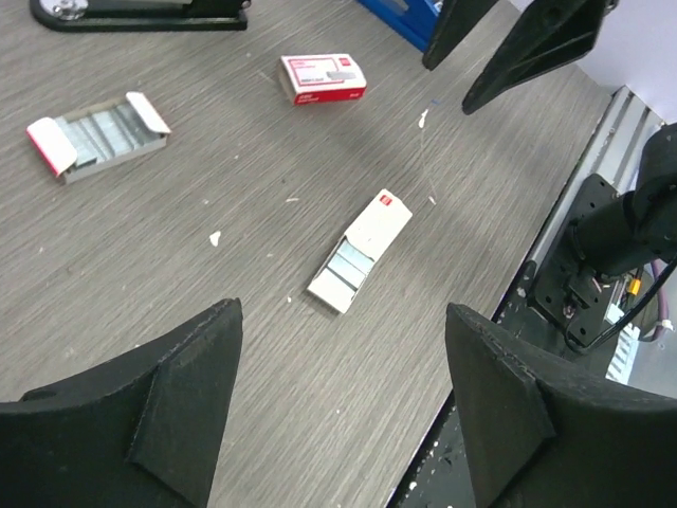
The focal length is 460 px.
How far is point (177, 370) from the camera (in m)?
0.093
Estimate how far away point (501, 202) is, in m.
0.422
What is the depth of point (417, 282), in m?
0.349
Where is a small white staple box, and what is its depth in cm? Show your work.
Pixel: (321, 78)
Edges: (280, 81), (363, 76)
Apparent size = √((363 − 280)² + (81 − 76)²) = 83 px
Actual size ≈ 7.2 cm
Depth = focal length × actual size / apparent size = 460 × 7.2 / 83 = 39.9 cm
